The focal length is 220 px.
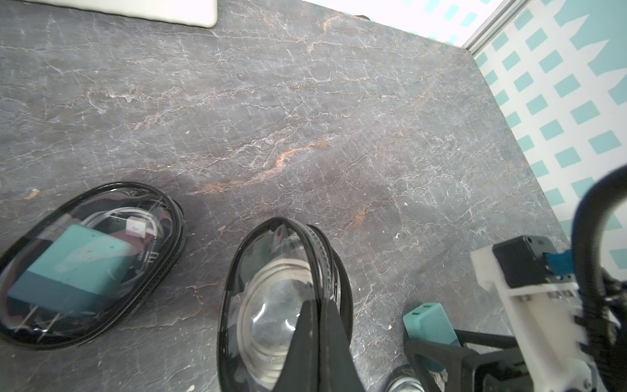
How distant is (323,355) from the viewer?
2.67 inches

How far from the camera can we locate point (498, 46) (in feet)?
1.76

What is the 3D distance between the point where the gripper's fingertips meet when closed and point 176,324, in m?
0.14

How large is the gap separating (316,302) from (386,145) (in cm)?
27.9

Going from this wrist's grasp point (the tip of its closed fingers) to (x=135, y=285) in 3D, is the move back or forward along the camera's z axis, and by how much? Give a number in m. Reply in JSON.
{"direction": "forward", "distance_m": 0.055}

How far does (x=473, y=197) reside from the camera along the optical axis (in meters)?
0.35

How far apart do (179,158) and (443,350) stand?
0.29 metres

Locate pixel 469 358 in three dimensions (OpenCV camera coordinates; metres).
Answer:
(0.110, 0.114, 0.157)

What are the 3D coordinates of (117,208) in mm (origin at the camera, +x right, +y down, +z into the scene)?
(-149, 13, 164)

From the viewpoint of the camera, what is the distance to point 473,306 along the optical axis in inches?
10.82

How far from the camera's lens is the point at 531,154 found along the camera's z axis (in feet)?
1.58

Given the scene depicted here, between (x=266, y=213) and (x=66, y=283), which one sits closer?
(x=66, y=283)

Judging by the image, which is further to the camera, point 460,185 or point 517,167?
point 517,167

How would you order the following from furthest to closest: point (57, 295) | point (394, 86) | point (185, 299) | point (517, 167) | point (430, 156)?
point (517, 167)
point (394, 86)
point (430, 156)
point (185, 299)
point (57, 295)

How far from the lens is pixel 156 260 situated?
0.16m

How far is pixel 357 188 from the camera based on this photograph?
11.05 inches

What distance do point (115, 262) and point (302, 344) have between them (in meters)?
0.15

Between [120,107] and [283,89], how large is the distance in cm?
17.7

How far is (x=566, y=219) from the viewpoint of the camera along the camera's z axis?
0.43 metres

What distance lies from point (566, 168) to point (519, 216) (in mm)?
179

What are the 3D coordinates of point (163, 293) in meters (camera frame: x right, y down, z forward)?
(-0.124, 0.079, 0.178)

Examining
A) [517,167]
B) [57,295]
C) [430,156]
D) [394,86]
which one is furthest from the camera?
[517,167]

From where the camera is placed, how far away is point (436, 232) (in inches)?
11.77

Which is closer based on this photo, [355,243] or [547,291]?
[547,291]

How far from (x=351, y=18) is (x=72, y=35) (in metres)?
0.41

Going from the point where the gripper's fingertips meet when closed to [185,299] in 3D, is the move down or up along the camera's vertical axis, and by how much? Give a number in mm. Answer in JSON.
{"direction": "down", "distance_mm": 34}

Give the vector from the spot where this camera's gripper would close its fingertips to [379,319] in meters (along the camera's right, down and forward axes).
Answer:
(0.067, 0.077, 0.135)
